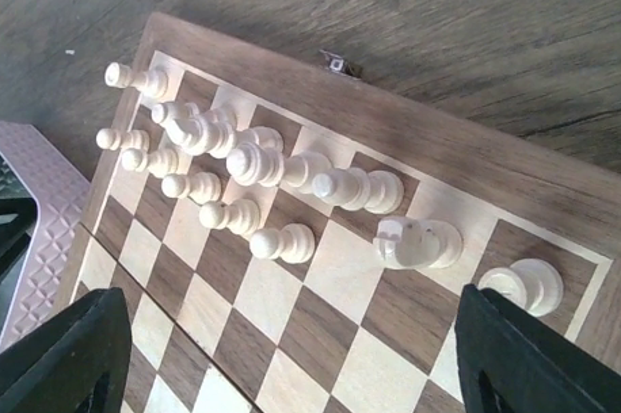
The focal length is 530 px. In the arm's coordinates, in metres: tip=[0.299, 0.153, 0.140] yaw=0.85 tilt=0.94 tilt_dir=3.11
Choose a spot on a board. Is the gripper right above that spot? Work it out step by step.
Board: pixel (335, 345)
Where the gripper would land: (523, 289)
Error right in the picture ≈ -0.064 m
Error up in the picture ≈ -0.022 m
Picture right, in the arm's axes = (cos(yaw), sin(yaw)) = (cos(0.85), sin(0.85)) = (0.660, 0.751)
Picture up, in the arm's axes = (-sin(yaw), cos(yaw)) = (-0.751, 0.660)
Move = error right × picture right + error up × picture up = -0.064 × (0.660, 0.751) + (-0.022) × (-0.751, 0.660) = (-0.026, -0.063) m
Target = tip + move = (0.299, 0.153) + (-0.026, -0.063) = (0.273, 0.090) m
Distance to move = √((-0.026)² + (-0.063)²) = 0.068 m
Lined up (within 0.02 m)? 0.068 ≥ 0.02, so no
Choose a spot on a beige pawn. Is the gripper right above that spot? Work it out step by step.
Beige pawn: pixel (202, 187)
Where the gripper would land: (523, 289)
Error right in the picture ≈ -0.130 m
Error up in the picture ≈ 0.044 m
Picture right, in the arm's axes = (cos(yaw), sin(yaw)) = (cos(0.85), sin(0.85)) = (0.660, 0.751)
Picture up, in the arm's axes = (-sin(yaw), cos(yaw)) = (-0.751, 0.660)
Move = error right × picture right + error up × picture up = -0.130 × (0.660, 0.751) + 0.044 × (-0.751, 0.660) = (-0.119, -0.069) m
Target = tip + move = (0.299, 0.153) + (-0.119, -0.069) = (0.180, 0.084) m
Distance to move = √((-0.119)² + (-0.069)²) = 0.138 m
Lined up (within 0.02 m)? 0.138 ≥ 0.02, so no
